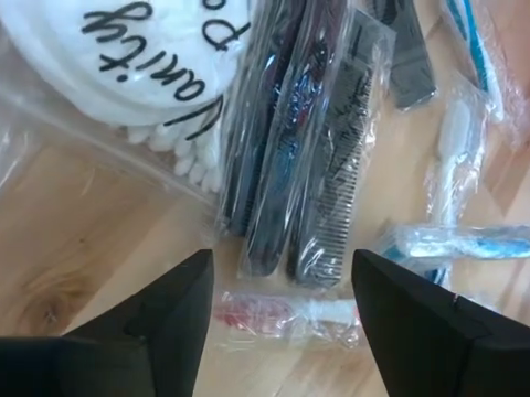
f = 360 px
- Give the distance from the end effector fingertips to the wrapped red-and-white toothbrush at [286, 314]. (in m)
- Around 0.052m, I'd say.
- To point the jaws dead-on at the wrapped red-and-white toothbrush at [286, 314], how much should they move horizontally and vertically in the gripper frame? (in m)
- It's 0.003m to the right and 0.042m down in the gripper's frame.
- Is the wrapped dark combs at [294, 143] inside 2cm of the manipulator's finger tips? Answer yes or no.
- No
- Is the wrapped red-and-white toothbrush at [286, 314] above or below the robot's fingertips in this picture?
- In the picture, the wrapped red-and-white toothbrush at [286, 314] is below the robot's fingertips.
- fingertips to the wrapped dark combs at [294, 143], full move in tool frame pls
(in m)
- The TCP reaches the wrapped dark combs at [294, 143] after a tool-frame translation of 0.005m to the right, 0.028m up and 0.047m forward.
